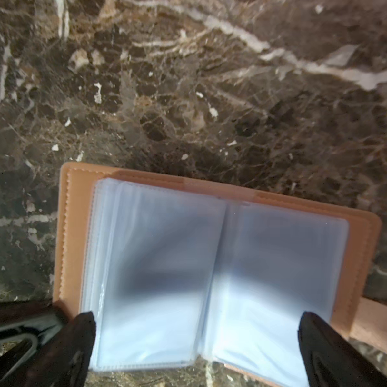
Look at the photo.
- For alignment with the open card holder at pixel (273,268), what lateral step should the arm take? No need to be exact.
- Estimate: 4 cm to the right.
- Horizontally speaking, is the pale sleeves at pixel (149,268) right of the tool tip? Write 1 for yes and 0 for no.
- 0
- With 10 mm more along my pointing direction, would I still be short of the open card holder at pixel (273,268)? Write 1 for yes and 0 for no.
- 1
